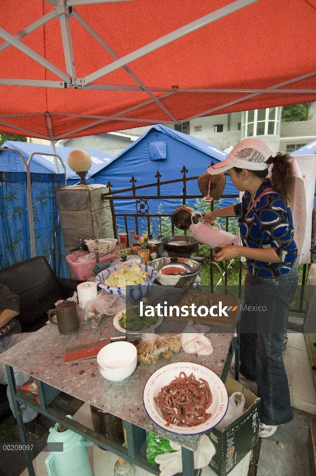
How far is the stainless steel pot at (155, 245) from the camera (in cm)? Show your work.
Opposite edges: (149, 233), (154, 259)
Actual span ≈ 34.3 cm
Span in the image = √((154 − 149)² + (259 − 233)²) = 26 px
Focal length ≈ 260 px
Depth = focal length × actual span ÷ span in the image = 260 × 34.3 ÷ 26 = 343.0 cm
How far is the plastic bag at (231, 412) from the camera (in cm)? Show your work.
Opposite edges: (239, 391), (221, 431)
Actual span ≈ 33.6 cm
Span in the image = √((239 − 221)² + (431 − 391)²) = 44 px
Depth = focal length × actual span ÷ span in the image = 260 × 33.6 ÷ 44 = 198.5 cm
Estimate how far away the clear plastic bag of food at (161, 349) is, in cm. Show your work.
Opposite edges: (136, 348), (181, 348)
Actual span ≈ 29.3 cm
Span in the image = 181 − 136 = 45 px
Depth = focal length × actual span ÷ span in the image = 260 × 29.3 ÷ 45 = 169.3 cm
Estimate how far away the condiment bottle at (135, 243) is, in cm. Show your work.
Opposite edges: (138, 234), (133, 254)
Actual span ≈ 26.4 cm
Span in the image = √((138 − 133)² + (254 − 234)²) = 21 px
Depth = focal length × actual span ÷ span in the image = 260 × 26.4 ÷ 21 = 326.9 cm
